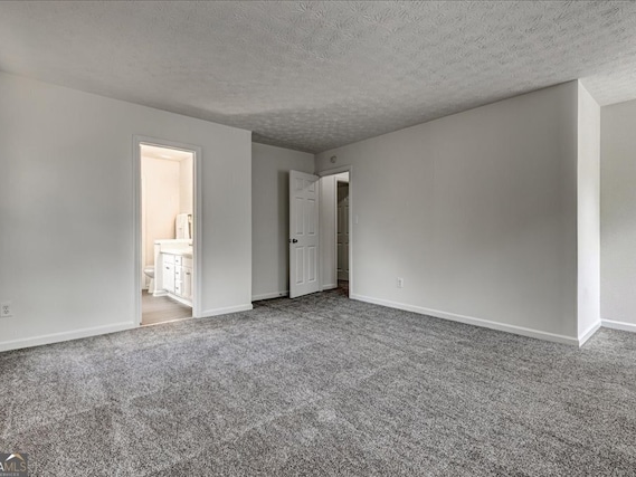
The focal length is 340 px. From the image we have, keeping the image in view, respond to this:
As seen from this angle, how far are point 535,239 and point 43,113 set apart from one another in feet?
16.2

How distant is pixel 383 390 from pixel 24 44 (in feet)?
11.8

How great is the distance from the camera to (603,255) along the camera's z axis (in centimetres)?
388

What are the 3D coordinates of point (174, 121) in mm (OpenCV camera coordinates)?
(-1688, -1383, 3980)

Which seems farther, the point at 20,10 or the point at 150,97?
the point at 150,97

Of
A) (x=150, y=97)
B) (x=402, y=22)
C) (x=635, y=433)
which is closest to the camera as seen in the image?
(x=635, y=433)

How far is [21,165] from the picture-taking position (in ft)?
10.0

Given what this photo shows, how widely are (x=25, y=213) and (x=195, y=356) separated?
205 cm

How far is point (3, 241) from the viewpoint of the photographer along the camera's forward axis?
297 cm

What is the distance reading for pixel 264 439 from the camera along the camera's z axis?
174 centimetres

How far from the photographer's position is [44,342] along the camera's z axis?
125 inches

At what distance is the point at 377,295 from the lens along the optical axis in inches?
198

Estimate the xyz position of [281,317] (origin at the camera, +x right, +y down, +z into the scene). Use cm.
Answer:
(-46, 99, 424)

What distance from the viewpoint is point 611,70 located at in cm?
299

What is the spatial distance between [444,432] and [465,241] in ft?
8.64

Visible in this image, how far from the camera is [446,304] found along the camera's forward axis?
419 centimetres

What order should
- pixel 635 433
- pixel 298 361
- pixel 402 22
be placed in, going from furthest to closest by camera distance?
pixel 298 361, pixel 402 22, pixel 635 433

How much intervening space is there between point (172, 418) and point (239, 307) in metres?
2.64

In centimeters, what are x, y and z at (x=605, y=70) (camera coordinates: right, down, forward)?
(250, -146, 298)

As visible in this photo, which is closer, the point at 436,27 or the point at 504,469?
the point at 504,469

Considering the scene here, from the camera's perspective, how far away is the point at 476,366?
271 cm

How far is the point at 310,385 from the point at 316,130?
3434 millimetres

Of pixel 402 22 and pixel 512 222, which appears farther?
pixel 512 222
